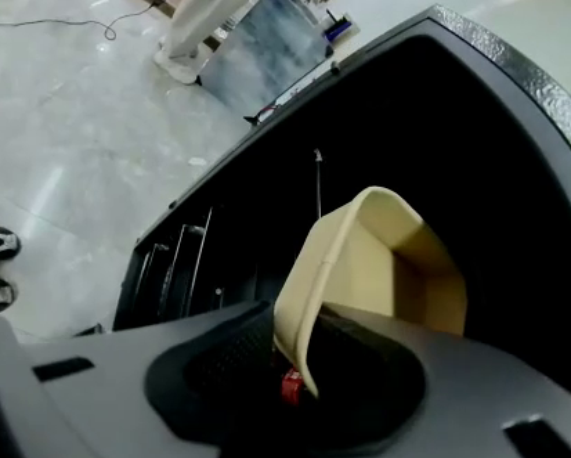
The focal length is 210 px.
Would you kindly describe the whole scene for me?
A gripper at the bottom of the view is holding a beige container, with a small red item near its jaws. Behind it is a large black structure with an open, dark interior and some slats or dividers on the left. Beyond that is a shiny floor, with part of someone's footwear at the left edge and other items at the top.

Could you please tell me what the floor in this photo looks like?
The floor is pale grey, smooth and shiny, with light reflecting off it.

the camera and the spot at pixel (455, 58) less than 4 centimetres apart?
No.

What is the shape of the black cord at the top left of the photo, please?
Long and thin, with a small loop

